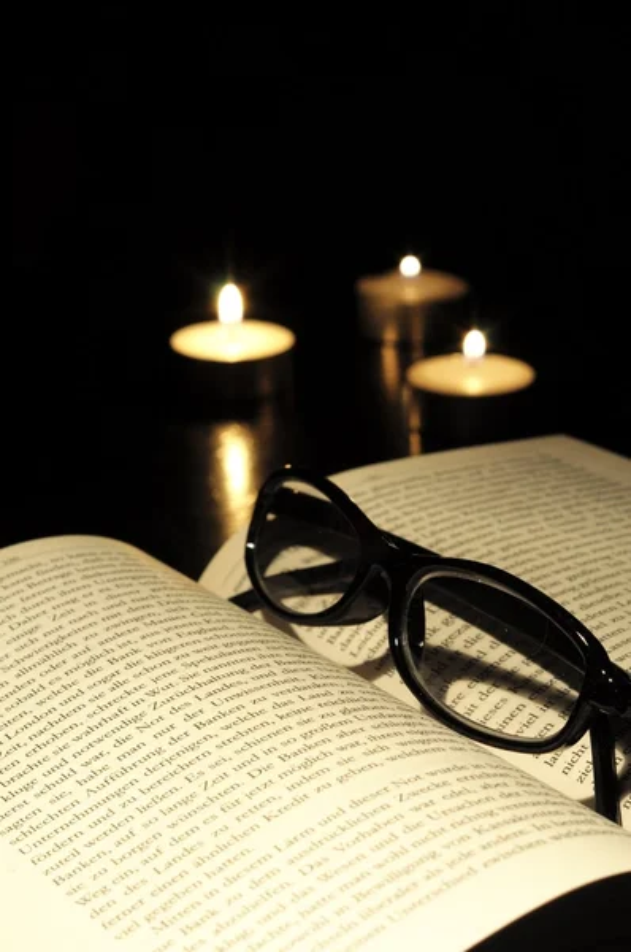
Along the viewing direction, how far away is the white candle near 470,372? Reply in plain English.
Around 60.6 cm.
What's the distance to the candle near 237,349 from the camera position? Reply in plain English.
63.5 cm.
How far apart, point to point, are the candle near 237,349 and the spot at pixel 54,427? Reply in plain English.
approx 6.8 cm
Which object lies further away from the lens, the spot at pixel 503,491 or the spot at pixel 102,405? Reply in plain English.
The spot at pixel 102,405, it's more distant.
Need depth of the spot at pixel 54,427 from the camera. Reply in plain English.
Somewhere near 61.2 cm.
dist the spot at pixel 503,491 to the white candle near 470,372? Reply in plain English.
It's about 8.9 cm.
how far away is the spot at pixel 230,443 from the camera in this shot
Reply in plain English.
It's 59.0 cm away.
